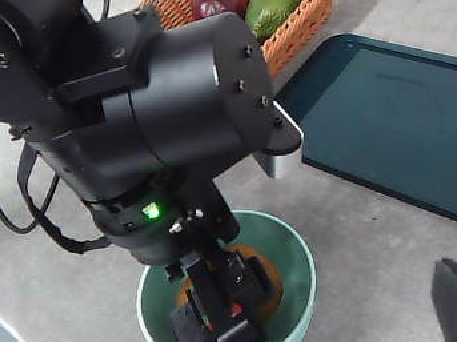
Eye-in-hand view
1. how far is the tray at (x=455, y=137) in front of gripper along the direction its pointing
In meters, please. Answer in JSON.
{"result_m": 0.349}
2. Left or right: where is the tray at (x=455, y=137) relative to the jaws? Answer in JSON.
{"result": "right"}
